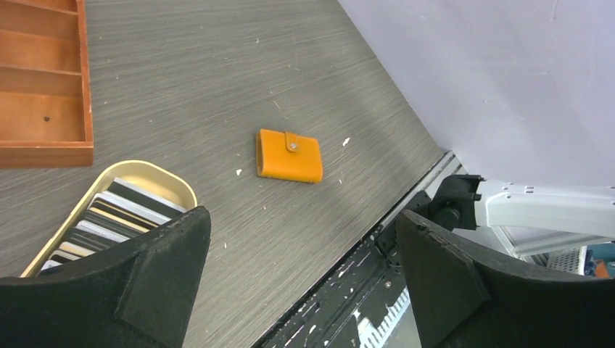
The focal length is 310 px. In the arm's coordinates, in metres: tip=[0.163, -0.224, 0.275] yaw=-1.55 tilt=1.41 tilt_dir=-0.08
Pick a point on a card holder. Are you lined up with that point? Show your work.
Card holder: pixel (289, 161)
Going straight down, the gripper lands at: (179, 290)
Offset right in the picture ≈ 0.117 m
Offset up in the picture ≈ 0.190 m
Picture right, in the arm's axes = (cos(yaw), sin(yaw)) = (cos(-1.55), sin(-1.55)) = (0.021, -1.000)
Picture up, in the arm's axes = (-sin(yaw), cos(yaw)) = (1.000, 0.021)
Move = offset right × picture right + offset up × picture up = 0.117 × (0.021, -1.000) + 0.190 × (1.000, 0.021) = (0.192, -0.113) m
New position = tip + move = (0.163, -0.224) + (0.192, -0.113) = (0.355, -0.337) m
Distance to move = √(0.192² + (-0.113)²) = 0.223 m
Lined up (within 0.02 m)? 0.223 ≥ 0.02, so no
